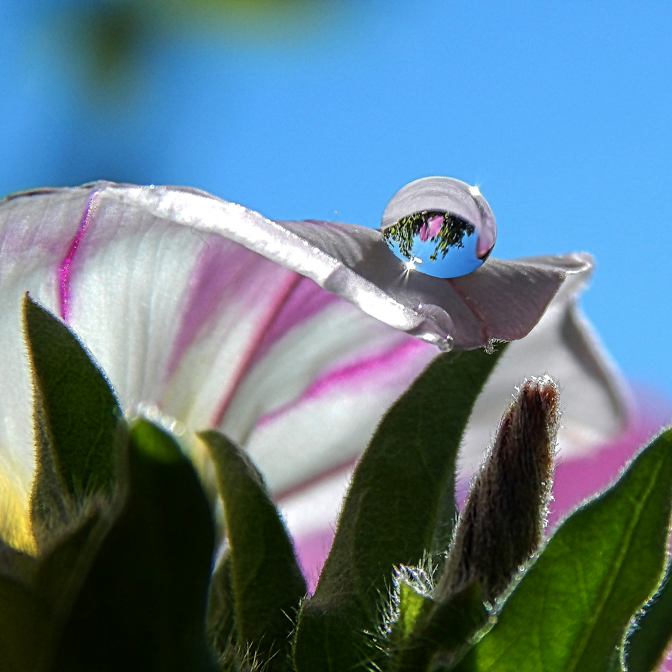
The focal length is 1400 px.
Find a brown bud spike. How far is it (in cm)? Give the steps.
Pixel: (508, 496)
Opposite edges: (447, 598), (549, 378)
Size in pixels = √((549 - 447)² + (598 - 378)²) = 242 px
Physical size ≈ 1.2 cm
Depth = focal length · physical size / size in pixels = 1400 · 1.2 / 242 = 6.9 cm
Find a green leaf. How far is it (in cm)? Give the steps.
Pixel: (392, 509)
Opposite edges: (317, 667), (473, 350)
Size in pixels = √((473 - 317)² + (667 - 350)²) = 353 px
Physical size ≈ 1.9 cm
Depth = focal length · physical size / size in pixels = 1400 · 1.9 / 353 = 7.5 cm
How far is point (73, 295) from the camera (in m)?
0.080
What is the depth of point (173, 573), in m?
0.062
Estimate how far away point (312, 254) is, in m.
0.067
